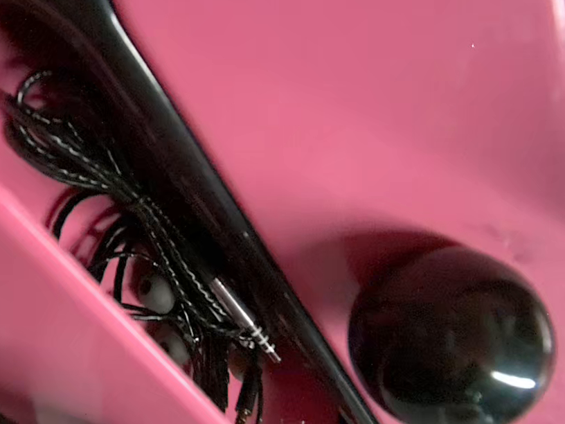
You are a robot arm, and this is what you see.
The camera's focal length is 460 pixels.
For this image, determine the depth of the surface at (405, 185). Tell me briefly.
0.087 m from the camera.
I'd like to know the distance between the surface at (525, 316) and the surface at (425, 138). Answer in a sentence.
The distance is about 0.031 m.
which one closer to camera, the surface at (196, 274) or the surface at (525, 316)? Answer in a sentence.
That's the surface at (525, 316).
